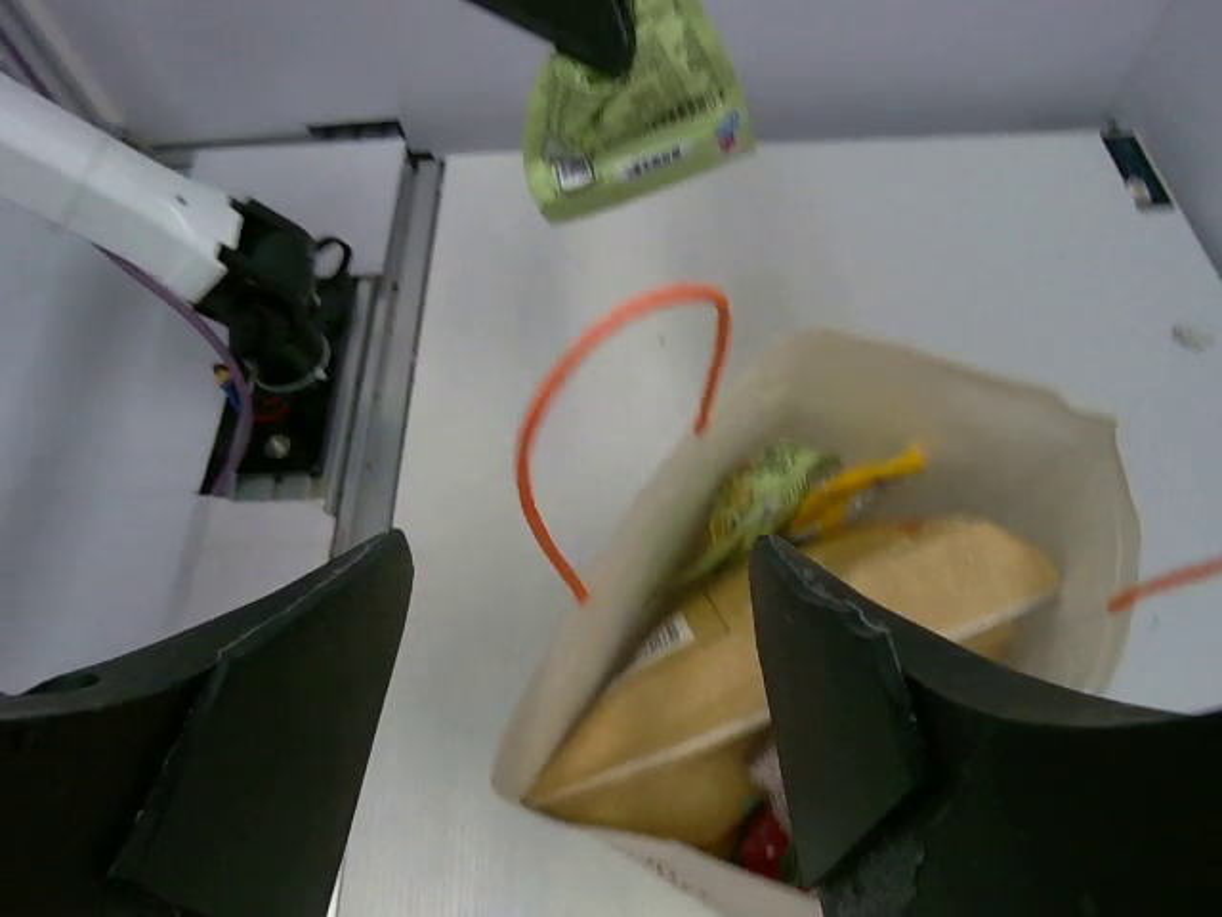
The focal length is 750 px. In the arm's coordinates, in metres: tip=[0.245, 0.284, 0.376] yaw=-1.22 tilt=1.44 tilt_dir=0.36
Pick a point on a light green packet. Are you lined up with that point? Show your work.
Light green packet: pixel (608, 142)
Going straight down, the gripper lands at: (598, 727)
Gap right in the image ≈ 0.002 m
Gap up in the image ≈ 0.187 m
Image right, in the arm's axes = (cos(yaw), sin(yaw)) = (cos(-1.22), sin(-1.22)) = (0.344, -0.939)
Image up, in the arm's axes = (-sin(yaw), cos(yaw)) = (0.939, 0.344)
Move = gap right × image right + gap up × image up = 0.002 × (0.344, -0.939) + 0.187 × (0.939, 0.344) = (0.176, 0.062) m
Goal = tip + move = (0.245, 0.284) + (0.176, 0.062) = (0.421, 0.346) m
Length of the move = √(0.176² + 0.062²) = 0.187 m
Lined up (within 0.02 m)? 0.187 ≥ 0.02, so no
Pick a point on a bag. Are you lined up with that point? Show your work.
Bag: pixel (1028, 463)
Going straight down, the gripper lands at: (598, 727)
Gap right in the image ≈ 0.172 m
Gap up in the image ≈ 0.097 m
Image right, in the arm's axes = (cos(yaw), sin(yaw)) = (cos(-1.22), sin(-1.22)) = (0.344, -0.939)
Image up, in the arm's axes = (-sin(yaw), cos(yaw)) = (0.939, 0.344)
Move = gap right × image right + gap up × image up = 0.172 × (0.344, -0.939) + 0.097 × (0.939, 0.344) = (0.150, -0.128) m
Goal = tip + move = (0.245, 0.284) + (0.150, -0.128) = (0.395, 0.156) m
Length of the move = √(0.150² + (-0.128)²) = 0.197 m
Lined up (within 0.02 m)? 0.197 ≥ 0.02, so no
